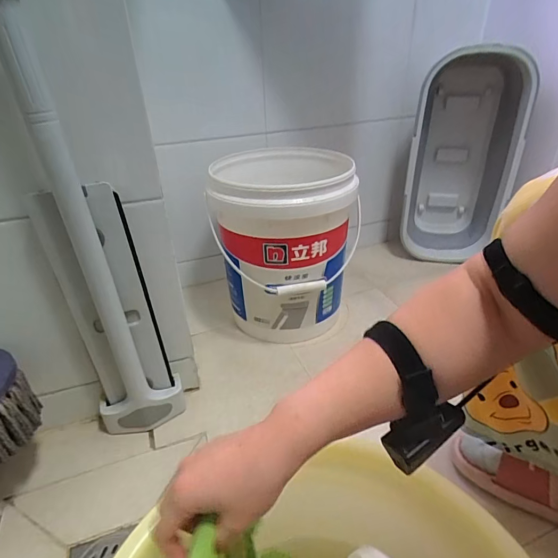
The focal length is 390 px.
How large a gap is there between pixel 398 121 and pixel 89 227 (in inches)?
36.30

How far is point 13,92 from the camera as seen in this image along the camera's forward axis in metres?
0.391

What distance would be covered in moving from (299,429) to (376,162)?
38.41 inches

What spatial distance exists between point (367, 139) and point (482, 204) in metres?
0.384

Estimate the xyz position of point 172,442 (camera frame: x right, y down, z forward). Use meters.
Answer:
(-0.177, 0.272, 0.647)

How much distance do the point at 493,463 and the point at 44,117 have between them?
72.5 cm

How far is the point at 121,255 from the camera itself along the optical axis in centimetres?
54.3

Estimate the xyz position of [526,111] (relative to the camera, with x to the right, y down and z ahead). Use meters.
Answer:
(0.590, -0.398, 0.924)

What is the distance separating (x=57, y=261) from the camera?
1.687ft

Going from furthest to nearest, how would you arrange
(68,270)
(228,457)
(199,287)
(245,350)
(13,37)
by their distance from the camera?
1. (199,287)
2. (245,350)
3. (68,270)
4. (13,37)
5. (228,457)

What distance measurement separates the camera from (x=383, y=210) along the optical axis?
122.5 centimetres

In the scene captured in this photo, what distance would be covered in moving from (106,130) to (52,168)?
0.521m

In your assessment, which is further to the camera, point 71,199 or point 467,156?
point 467,156

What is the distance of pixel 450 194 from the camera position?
1221 millimetres

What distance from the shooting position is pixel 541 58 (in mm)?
847

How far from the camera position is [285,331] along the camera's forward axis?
0.849 metres

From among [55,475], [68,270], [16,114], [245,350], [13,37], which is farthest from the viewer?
[245,350]

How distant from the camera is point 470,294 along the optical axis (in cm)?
30.5

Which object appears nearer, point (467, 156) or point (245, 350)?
point (245, 350)

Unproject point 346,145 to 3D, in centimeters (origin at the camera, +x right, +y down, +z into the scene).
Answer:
(17.7, -35.1, 102.0)

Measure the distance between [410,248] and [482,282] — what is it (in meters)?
0.912

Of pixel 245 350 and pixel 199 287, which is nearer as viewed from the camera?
pixel 245 350

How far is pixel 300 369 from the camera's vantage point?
2.535 ft
